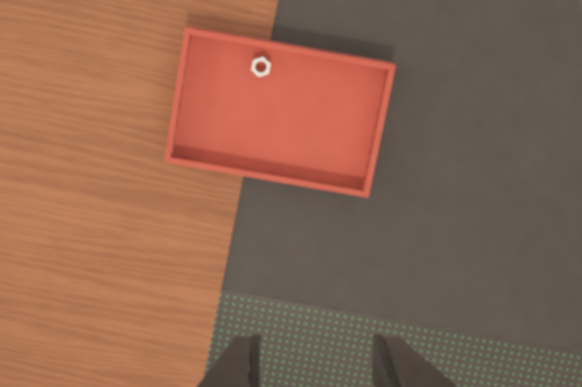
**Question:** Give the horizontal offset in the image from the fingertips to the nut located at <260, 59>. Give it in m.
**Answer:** From here, 0.013 meters left.

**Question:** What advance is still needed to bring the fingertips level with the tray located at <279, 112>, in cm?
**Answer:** That'd be 24.9 centimeters.

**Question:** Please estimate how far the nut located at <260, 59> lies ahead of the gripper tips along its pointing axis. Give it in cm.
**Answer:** Roughly 24.3 centimeters.

